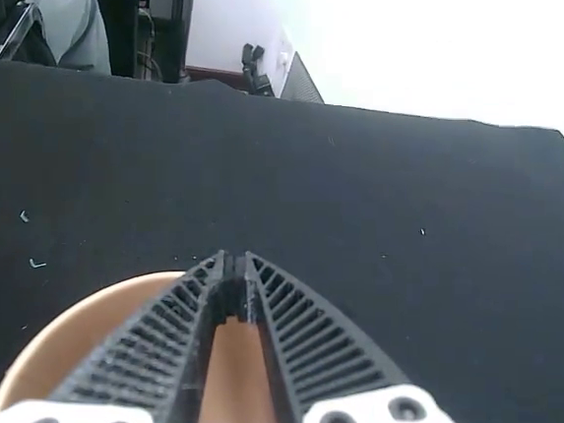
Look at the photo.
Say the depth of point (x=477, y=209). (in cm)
32.6 cm
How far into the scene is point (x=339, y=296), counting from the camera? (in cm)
24.7 cm
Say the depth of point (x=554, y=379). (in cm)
24.4 cm
